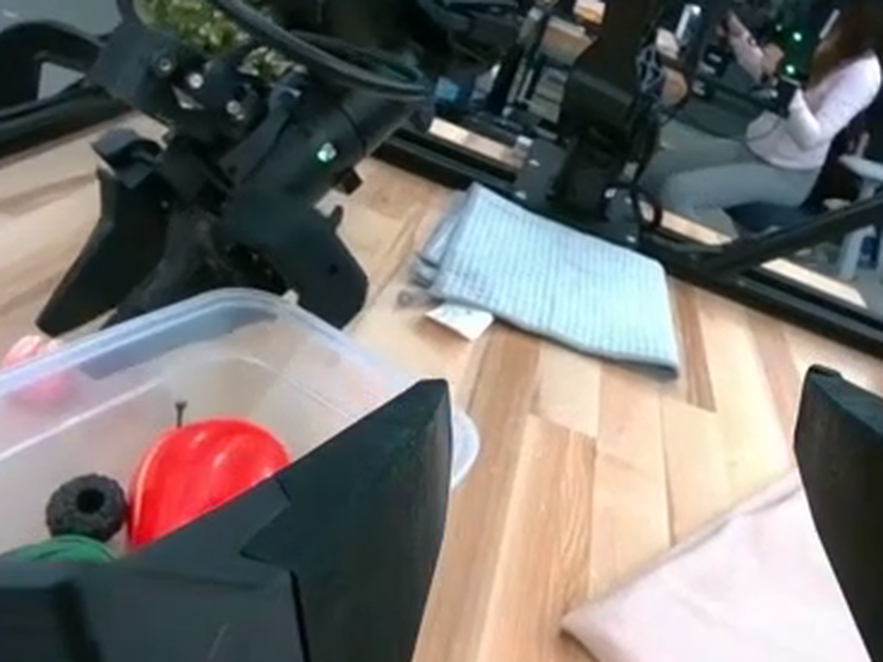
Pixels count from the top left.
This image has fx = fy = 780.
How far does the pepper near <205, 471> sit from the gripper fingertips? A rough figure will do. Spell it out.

Nineteen centimetres

